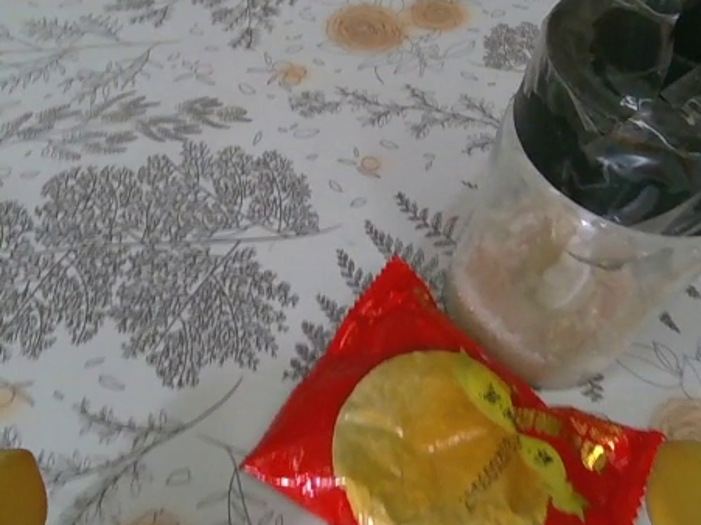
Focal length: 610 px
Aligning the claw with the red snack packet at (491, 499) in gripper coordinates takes 2 inches right and 2 inches down.
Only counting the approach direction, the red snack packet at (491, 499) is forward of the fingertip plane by 2 inches.
